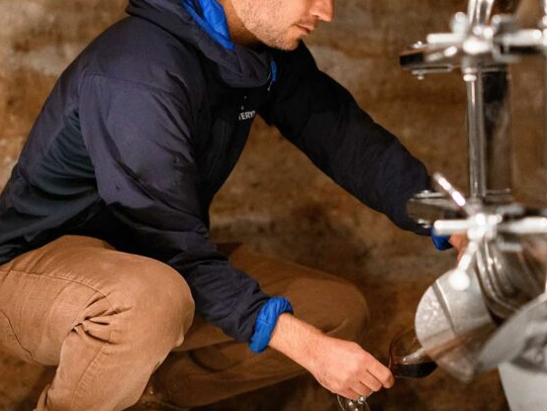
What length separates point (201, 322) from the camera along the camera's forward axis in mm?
1762

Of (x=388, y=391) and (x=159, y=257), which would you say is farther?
(x=388, y=391)

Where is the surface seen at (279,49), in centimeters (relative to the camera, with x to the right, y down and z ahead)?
(1, -23, 170)

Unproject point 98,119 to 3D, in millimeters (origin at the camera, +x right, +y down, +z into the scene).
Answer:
(-230, -113, 1522)

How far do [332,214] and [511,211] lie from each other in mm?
1005

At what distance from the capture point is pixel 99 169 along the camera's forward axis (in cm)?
151

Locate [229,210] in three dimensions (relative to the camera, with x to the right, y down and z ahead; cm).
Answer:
(-8, 1, 207)

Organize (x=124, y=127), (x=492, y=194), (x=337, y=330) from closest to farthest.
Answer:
(x=492, y=194)
(x=124, y=127)
(x=337, y=330)

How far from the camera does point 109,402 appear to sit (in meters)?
1.56

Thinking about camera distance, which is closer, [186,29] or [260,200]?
[186,29]

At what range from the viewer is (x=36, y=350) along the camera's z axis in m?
1.66

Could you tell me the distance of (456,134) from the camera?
213cm

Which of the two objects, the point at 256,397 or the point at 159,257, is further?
the point at 256,397

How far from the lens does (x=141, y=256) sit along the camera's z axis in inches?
62.4

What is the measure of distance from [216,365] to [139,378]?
301 mm

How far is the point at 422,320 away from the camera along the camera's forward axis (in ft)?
4.28

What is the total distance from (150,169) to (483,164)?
1.48 feet

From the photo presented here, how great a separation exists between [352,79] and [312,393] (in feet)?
1.88

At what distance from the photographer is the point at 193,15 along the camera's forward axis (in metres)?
1.61

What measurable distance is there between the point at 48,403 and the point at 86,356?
133 mm

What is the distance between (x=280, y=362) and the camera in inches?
70.6

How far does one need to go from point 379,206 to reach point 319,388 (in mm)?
476

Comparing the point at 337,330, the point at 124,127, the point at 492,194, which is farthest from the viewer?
the point at 337,330
